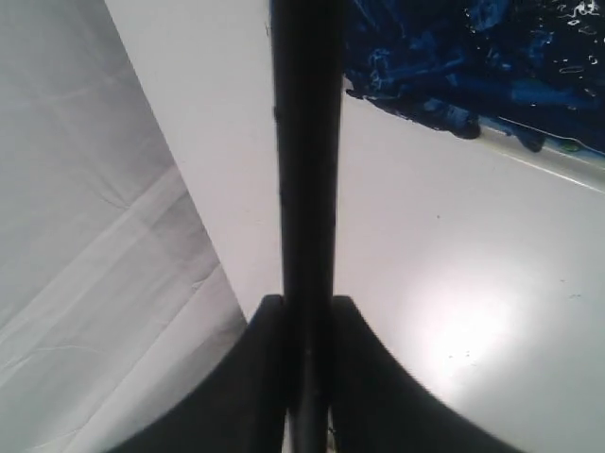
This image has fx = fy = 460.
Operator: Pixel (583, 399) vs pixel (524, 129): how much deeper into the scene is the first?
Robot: 14.6 cm
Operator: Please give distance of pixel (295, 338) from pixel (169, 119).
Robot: 47.7 cm
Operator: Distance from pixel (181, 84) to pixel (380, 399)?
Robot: 44.1 cm
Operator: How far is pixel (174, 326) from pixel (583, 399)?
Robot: 66.3 cm
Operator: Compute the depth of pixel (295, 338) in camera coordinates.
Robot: 10.2 cm
